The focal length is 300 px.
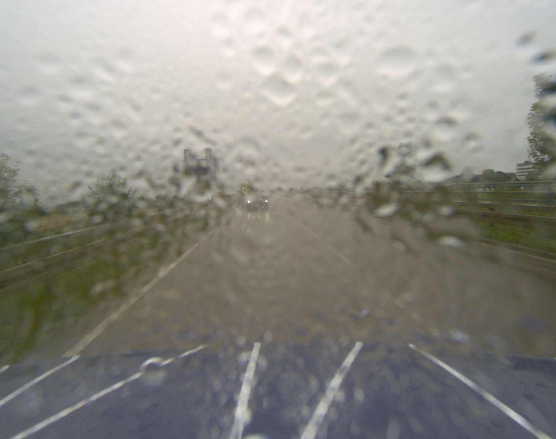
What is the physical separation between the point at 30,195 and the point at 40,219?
1.10 m

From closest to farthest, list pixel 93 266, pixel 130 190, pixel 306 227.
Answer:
pixel 93 266, pixel 306 227, pixel 130 190

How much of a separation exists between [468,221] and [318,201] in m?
22.0

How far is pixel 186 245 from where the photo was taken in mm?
9507

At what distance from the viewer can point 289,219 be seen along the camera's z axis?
16452 mm

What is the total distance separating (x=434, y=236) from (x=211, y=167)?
64.9 ft

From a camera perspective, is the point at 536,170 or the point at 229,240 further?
the point at 536,170

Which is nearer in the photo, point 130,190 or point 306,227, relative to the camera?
point 306,227

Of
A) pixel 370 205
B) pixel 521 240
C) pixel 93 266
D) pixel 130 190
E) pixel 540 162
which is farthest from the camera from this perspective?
pixel 130 190

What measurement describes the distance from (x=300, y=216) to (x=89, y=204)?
17023mm

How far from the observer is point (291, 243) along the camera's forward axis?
9.32m

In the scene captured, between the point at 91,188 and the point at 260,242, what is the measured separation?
19696 mm

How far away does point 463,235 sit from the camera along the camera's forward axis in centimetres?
919

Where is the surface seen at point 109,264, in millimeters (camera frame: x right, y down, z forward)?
(-3653, 957, 6386)

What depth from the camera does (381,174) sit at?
33.8 meters

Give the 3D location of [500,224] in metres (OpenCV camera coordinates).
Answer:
(5.92, 0.10, 8.55)

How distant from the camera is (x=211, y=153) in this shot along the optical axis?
25810 mm

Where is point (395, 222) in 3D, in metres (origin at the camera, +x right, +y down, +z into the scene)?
(4.94, 0.07, 13.31)

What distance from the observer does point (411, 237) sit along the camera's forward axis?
987cm

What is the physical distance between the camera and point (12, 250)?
8.67 meters

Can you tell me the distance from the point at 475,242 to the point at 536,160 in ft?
29.2

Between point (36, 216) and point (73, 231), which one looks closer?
point (36, 216)

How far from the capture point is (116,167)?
2428 centimetres
